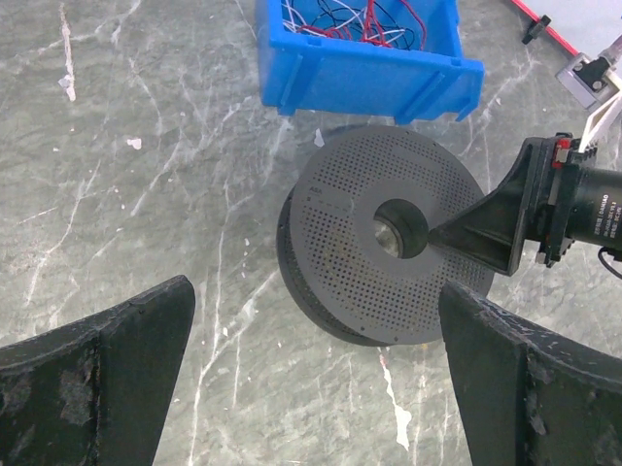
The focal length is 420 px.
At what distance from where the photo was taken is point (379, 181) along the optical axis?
0.372 m

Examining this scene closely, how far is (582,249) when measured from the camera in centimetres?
50.5

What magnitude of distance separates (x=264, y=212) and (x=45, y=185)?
0.609 feet

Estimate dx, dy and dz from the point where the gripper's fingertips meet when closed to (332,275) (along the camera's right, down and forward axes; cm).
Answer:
(1.6, 1.6, 18.8)

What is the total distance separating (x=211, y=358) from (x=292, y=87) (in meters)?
0.253

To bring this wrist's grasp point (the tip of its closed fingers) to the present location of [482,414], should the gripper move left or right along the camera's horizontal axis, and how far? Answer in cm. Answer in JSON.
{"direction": "right", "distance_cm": 4.1}

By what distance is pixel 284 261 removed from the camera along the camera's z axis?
38.6 cm

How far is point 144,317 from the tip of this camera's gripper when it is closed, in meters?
0.059

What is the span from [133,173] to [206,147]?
70 millimetres

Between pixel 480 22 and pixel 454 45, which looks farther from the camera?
pixel 480 22

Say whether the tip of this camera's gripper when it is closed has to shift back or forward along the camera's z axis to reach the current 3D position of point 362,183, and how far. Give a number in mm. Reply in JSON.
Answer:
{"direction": "forward", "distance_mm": 217}

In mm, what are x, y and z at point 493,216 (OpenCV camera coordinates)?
(141, -13, 317)

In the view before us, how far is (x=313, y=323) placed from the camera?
38.9 centimetres

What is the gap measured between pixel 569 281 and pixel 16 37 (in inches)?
24.74

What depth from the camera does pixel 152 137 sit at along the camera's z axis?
1.303 feet

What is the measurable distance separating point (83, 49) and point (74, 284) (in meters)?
0.223

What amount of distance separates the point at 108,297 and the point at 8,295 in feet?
0.230

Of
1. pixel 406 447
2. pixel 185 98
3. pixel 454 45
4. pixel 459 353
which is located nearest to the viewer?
pixel 459 353

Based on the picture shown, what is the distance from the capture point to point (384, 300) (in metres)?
0.343

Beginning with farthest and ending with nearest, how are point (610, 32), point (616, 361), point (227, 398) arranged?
point (610, 32) > point (227, 398) > point (616, 361)

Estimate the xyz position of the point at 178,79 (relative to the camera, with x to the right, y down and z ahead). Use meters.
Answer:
(-0.130, -0.152, 0.421)

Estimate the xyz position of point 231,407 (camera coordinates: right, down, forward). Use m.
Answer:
(-0.066, 0.145, 0.351)

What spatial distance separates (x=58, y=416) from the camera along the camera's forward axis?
78mm

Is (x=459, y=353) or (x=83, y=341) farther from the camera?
(x=459, y=353)

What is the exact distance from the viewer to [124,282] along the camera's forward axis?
357mm

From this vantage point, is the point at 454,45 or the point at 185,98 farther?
the point at 454,45

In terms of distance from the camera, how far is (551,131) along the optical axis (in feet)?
1.797
